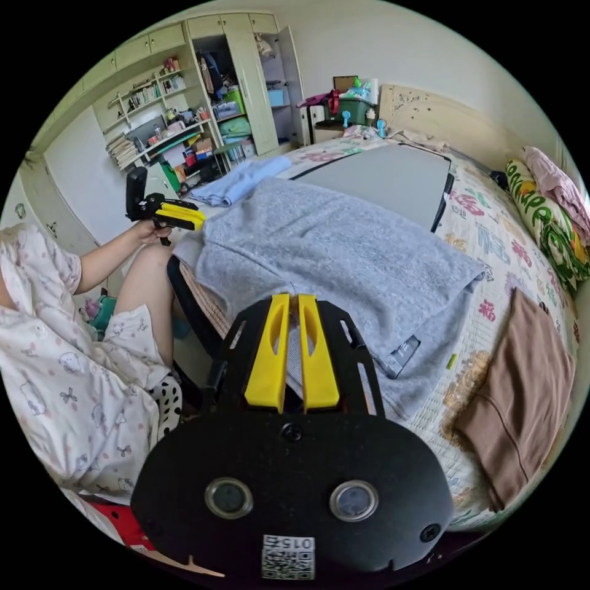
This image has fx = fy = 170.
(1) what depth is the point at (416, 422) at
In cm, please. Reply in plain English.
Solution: The camera is 17.4 cm from the point at (416, 422).
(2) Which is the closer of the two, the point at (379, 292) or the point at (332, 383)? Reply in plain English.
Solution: The point at (332, 383) sits closer.
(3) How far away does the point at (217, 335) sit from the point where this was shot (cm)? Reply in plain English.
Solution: The point at (217, 335) sits about 29.9 cm away.
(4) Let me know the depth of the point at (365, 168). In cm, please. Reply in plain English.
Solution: Its depth is about 55.5 cm.
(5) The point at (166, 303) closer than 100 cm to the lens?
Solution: Yes
